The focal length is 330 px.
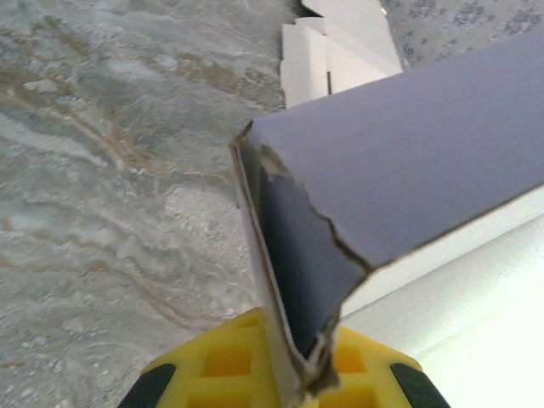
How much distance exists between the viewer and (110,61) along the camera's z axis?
233 mm

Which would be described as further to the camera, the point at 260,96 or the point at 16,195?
the point at 260,96

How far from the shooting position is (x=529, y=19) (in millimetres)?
544

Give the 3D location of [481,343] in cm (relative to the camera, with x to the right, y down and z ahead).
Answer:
(10.1, 6.8, 16.2)

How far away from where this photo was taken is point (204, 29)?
297 mm

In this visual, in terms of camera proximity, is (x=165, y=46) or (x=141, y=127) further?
(x=165, y=46)

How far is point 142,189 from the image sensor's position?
0.23 meters

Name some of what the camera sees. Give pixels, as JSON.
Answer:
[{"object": "box", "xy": [408, 161]}]

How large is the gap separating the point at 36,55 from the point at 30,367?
17.9 cm

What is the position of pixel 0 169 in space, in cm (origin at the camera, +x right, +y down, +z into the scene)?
(-14.9, -1.9, 17.8)

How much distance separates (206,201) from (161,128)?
6.3cm

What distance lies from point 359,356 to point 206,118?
245mm

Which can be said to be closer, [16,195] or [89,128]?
[16,195]

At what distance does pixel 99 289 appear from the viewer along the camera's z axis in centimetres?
19.6

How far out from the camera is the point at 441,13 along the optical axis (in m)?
0.62

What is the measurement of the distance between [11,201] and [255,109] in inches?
8.11

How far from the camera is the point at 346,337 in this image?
72 mm

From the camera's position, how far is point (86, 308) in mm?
189
